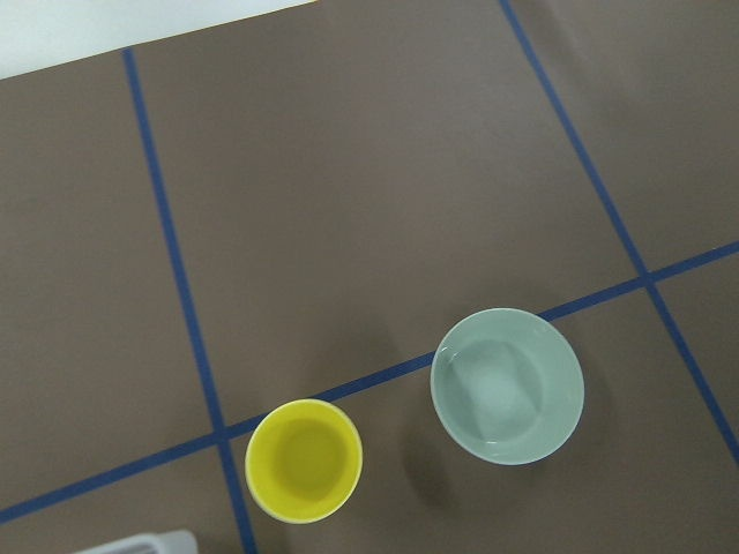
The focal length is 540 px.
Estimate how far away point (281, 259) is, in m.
0.482
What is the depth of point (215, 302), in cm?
46.7
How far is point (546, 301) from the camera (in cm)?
48.1
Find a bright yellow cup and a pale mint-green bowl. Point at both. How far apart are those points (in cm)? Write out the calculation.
Bright yellow cup: at (304, 450), depth ≈ 43.2 cm
Pale mint-green bowl: at (506, 374), depth ≈ 45.7 cm
Offset in the image plane ≈ 17.8 cm
Depth offset = 45.7 − 43.2 = 2.5 cm
Straight-line distance = √(offset in the image plane² + depth offset²) = √(17.8² + 2.5²) = 18.0 cm
